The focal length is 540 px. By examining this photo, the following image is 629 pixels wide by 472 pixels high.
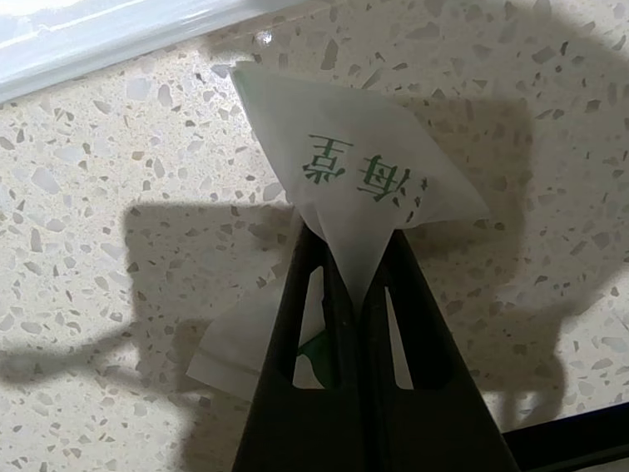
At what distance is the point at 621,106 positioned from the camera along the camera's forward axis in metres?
0.13

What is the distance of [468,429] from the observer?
77mm

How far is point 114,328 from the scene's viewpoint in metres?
0.14

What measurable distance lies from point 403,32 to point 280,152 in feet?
0.12

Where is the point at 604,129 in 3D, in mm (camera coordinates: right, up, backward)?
(68, 25, -128)

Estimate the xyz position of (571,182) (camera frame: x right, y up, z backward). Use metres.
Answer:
(0.062, 0.013, -0.132)

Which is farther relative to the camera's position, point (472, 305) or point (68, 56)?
point (472, 305)

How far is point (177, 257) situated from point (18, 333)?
1.95 inches

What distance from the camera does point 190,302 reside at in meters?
0.14

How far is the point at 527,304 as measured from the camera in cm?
14.4

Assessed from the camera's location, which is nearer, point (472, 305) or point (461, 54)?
point (461, 54)

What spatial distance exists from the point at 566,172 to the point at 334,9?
6.7 cm

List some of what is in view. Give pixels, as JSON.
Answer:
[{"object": "sachet", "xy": [353, 168]}]

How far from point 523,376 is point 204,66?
0.12 meters

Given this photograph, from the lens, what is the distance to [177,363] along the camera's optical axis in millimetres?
147

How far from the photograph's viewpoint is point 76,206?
13.0cm

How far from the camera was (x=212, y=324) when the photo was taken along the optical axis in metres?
0.14
